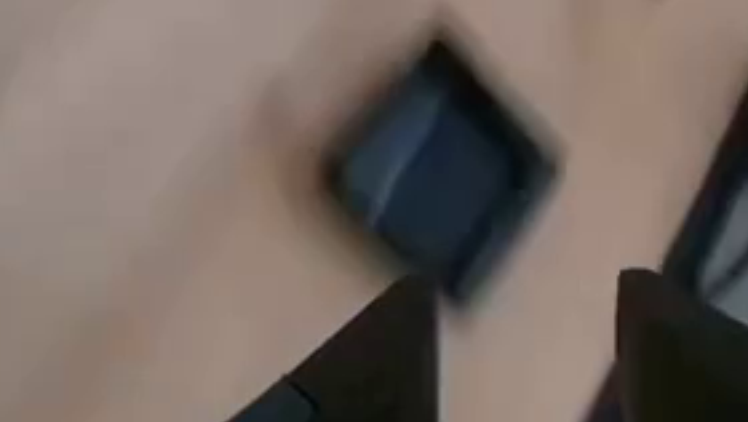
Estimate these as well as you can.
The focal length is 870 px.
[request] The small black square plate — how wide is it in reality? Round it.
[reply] about 6 cm
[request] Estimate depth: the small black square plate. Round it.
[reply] about 25 cm
